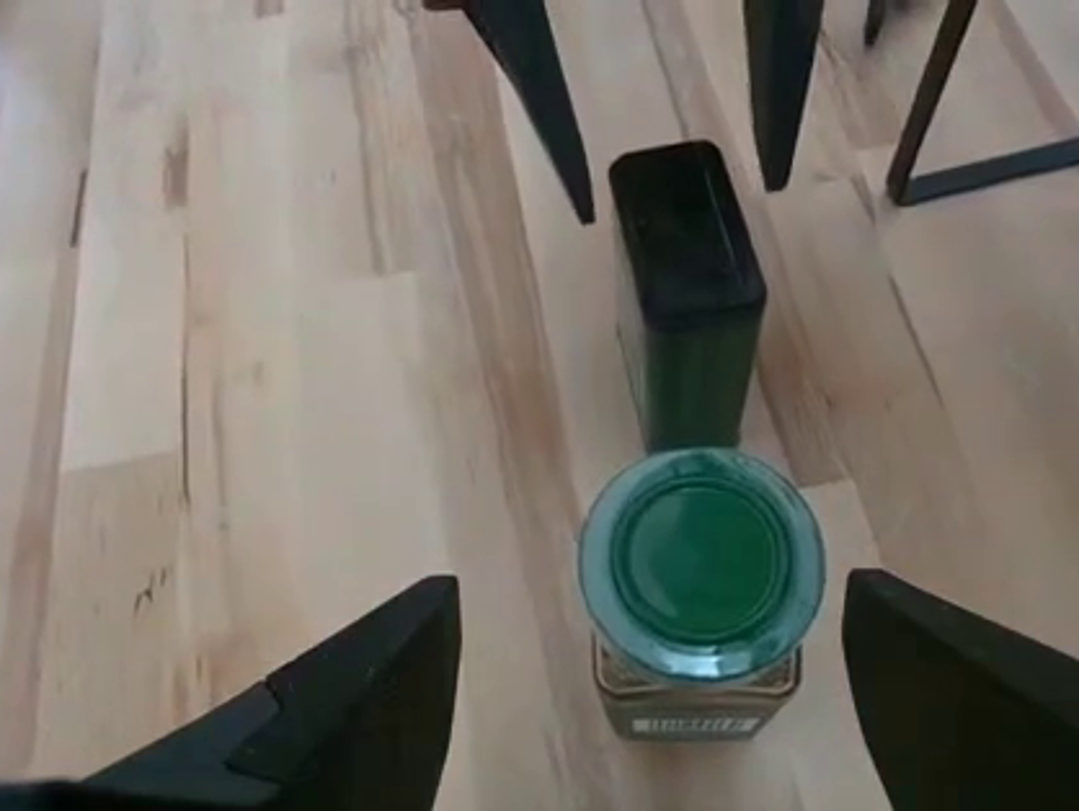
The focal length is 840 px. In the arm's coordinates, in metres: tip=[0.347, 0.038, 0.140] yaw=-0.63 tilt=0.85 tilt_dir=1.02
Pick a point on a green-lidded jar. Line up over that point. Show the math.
Green-lidded jar: at (703, 564)
Going straight down, the gripper lands at: (662, 689)
Gap right in the picture ≈ 0.008 m
Gap up in the picture ≈ 0.021 m
Picture right, in the arm's axes = (cos(yaw), sin(yaw)) = (cos(-0.63), sin(-0.63)) = (0.808, -0.589)
Picture up, in the arm's axes = (-sin(yaw), cos(yaw)) = (0.589, 0.808)
Move = gap right · picture right + gap up · picture up = 0.008 · (0.808, -0.589) + 0.021 · (0.589, 0.808) = (0.019, 0.012) m
Target = tip + move = (0.347, 0.038) + (0.019, 0.012) = (0.366, 0.050) m
Length of the move = √(0.019² + 0.012²) = 0.022 m
Lined up before the move (within 0.02 m)? 0.022 ≥ 0.02, so no
